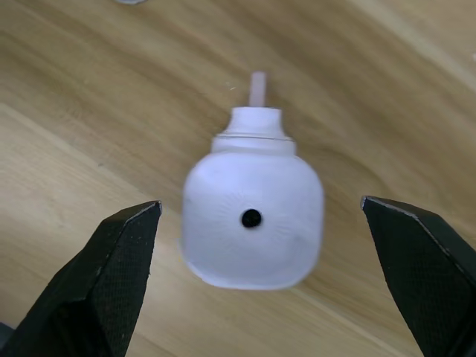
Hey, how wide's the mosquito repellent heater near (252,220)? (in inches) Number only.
2.0

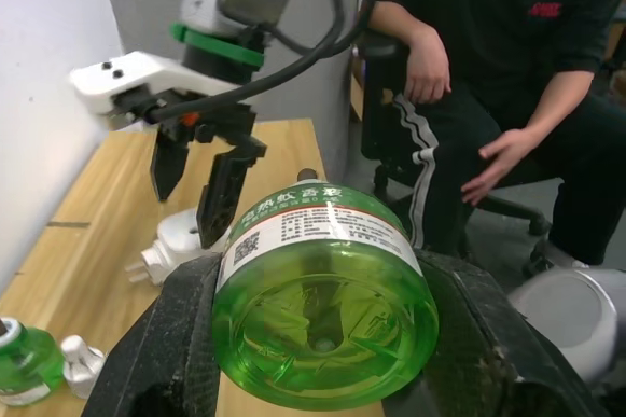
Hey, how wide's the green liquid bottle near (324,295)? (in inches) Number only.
1.6

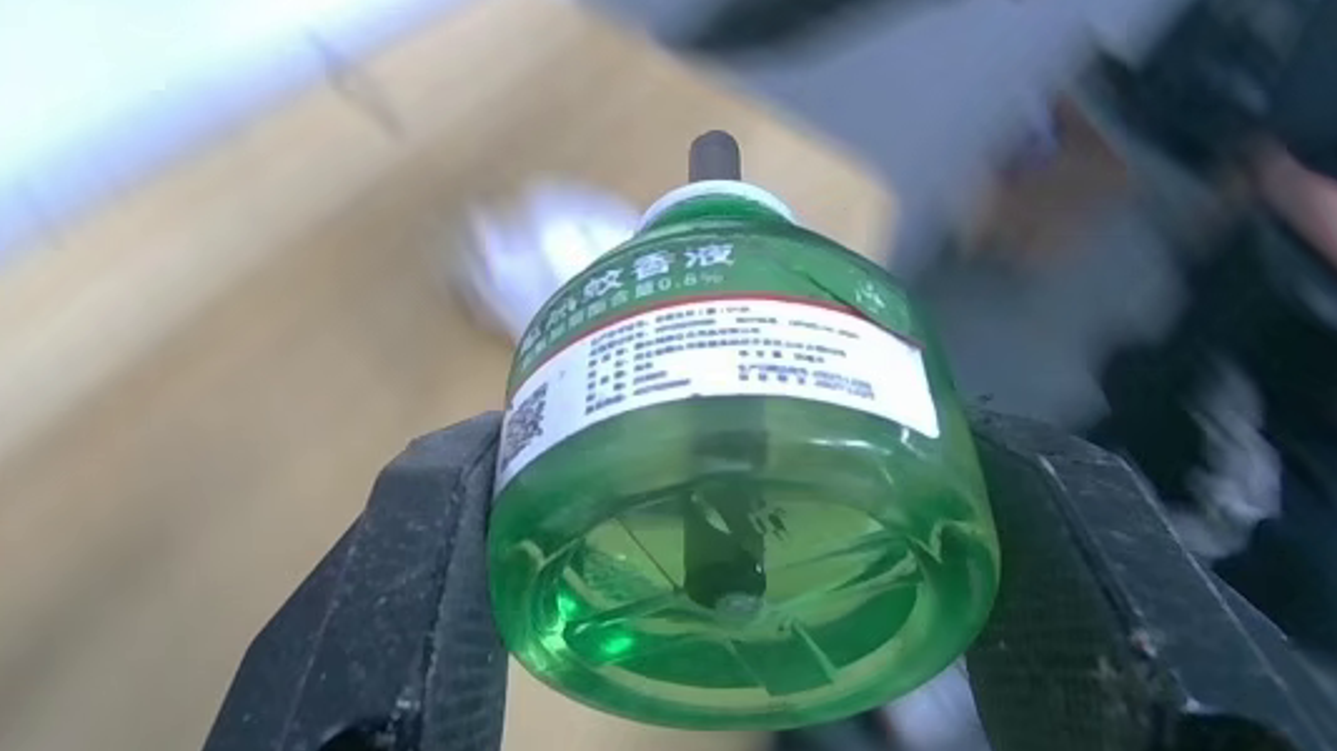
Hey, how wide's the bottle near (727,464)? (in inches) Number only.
1.8

